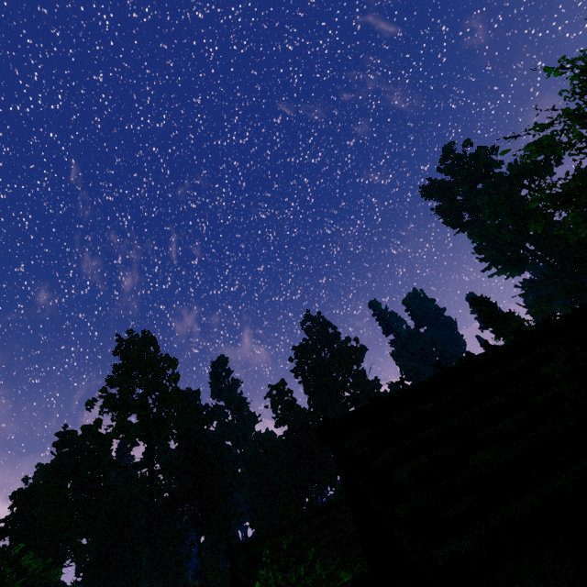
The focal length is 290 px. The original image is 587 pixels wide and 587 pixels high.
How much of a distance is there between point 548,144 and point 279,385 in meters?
75.3

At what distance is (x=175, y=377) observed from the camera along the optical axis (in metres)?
59.3

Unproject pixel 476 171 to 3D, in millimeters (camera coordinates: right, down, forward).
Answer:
(43991, -29438, 70562)

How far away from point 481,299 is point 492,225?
104ft

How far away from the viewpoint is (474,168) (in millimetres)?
72438

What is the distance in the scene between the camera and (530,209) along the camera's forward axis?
217 feet

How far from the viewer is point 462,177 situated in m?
71.6

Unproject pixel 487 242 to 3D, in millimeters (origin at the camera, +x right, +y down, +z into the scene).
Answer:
(50438, -13235, 76312)

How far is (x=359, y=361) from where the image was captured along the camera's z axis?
7362 centimetres

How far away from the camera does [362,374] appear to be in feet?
262

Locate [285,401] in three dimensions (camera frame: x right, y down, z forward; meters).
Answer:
(-1.82, 25.20, 68.62)

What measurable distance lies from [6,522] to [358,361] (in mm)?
67542

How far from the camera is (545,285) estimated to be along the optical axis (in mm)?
72000

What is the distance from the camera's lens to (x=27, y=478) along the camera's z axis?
6197 centimetres

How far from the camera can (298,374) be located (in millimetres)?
70125
